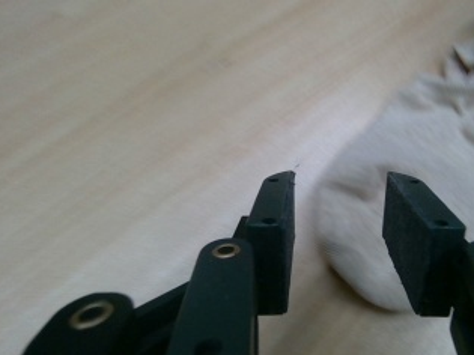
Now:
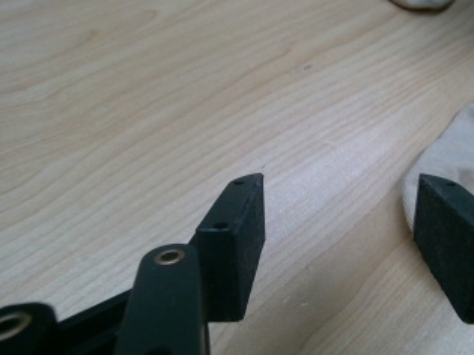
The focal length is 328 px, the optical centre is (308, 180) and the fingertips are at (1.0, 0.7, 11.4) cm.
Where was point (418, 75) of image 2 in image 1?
[351, 61]
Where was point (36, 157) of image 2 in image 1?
out of view
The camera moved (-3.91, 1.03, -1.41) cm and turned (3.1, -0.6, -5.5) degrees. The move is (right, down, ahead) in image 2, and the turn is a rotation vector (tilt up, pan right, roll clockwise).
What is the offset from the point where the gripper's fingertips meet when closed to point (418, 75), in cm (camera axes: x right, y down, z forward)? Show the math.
In image 1: (351, 61)
Lens distortion: small
Without the rotation = (351, 61) rotated by (-3.1, 0.6, 5.5) degrees = (364, 85)
Disparity in x = 364 - 418 = -54 px
Pixels from centre = 364 - 308 = 56 px
Depth = (focal length * move right - pixels from centre * move ahead) / disparity = (328 * (-3.91) - 56 * (-1.41)) / (-54) = (-1282.48 - (-78.96)) / (-54) = -1203.52 / (-54) = 22.3 cm
Right of the camera = (x - centre x) * depth / focal length = (418 - 308) * 22.3 / 328 = 7.5 cm
Down from the camera = (y - centre y) * depth / focal length = (75 - 180) * 22.3 / 328 = -7.1 cm
Offset = (right, down, depth) - fingertips = (7.5, -7.1, 22.3) - (1.0, 0.7, 11.4) = (6.5, -7.8, 10.9) cm
If I closed now, would that point be between the fingertips? no
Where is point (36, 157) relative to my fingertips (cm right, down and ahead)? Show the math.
In image 1: out of view, so can't triangulate
Estimated depth: about 16.2 cm
Right of the camera: about -13.6 cm
Down from the camera: about -1.2 cm
Offset = (right, down, depth) - fingertips = (-13.6, -1.2, 16.2) - (1.0, 0.7, 11.4) = (-14.6, -1.9, 4.8) cm
If I closed now, would that point be between the fingertips? no
